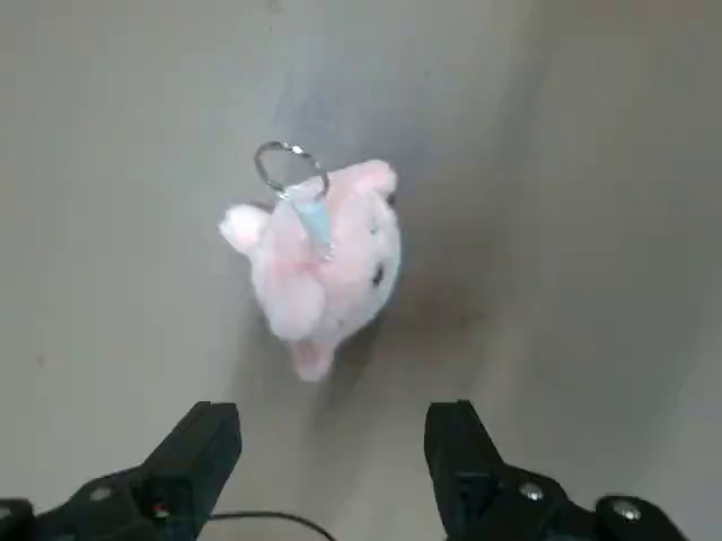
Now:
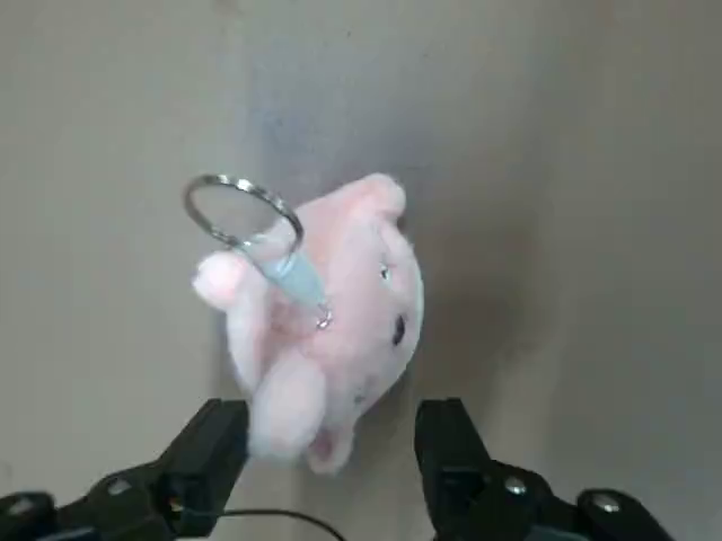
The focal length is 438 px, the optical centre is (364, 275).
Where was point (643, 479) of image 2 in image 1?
[549, 431]
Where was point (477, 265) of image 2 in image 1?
[443, 244]
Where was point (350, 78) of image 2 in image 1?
[363, 82]
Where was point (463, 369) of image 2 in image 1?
[421, 325]
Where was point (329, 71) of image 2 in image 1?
[348, 75]
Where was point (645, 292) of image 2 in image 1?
[570, 284]
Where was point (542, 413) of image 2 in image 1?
[478, 368]
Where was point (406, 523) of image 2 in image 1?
[360, 444]
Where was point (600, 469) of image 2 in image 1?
[517, 419]
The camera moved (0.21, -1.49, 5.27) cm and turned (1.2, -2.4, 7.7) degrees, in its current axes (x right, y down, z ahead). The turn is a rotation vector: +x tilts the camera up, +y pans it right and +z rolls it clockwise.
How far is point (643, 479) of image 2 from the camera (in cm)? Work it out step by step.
Same point in image 1: (549, 431)
Lens distortion: small
With the camera's turn undone = (549, 431) rotated by (-1.2, 2.4, -7.7) degrees = (593, 416)
Disparity in y = 416 - 479 = -63 px
Pixels from centre = 416 - 275 = 141 px
Depth = (focal length * move down - pixels from centre * move ahead) / disparity = (438 * (-1.49) - 141 * 5.27) / (-63) = (-652.62 - 743.07) / (-63) = -1395.69 / (-63) = 22.2 cm
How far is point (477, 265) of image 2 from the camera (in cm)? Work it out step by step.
Same point in image 1: (443, 244)
Lens distortion: small
With the camera's turn undone = (443, 244) rotated by (-1.2, 2.4, -7.7) degrees = (458, 241)
Disparity in y = 241 - 265 = -24 px
Pixels from centre = 241 - 275 = -34 px
Depth = (focal length * move down - pixels from centre * move ahead) / disparity = (438 * (-1.49) - (-34) * 5.27) / (-24) = (-652.62 - (-179.18)) / (-24) = -473.44 / (-24) = 19.7 cm
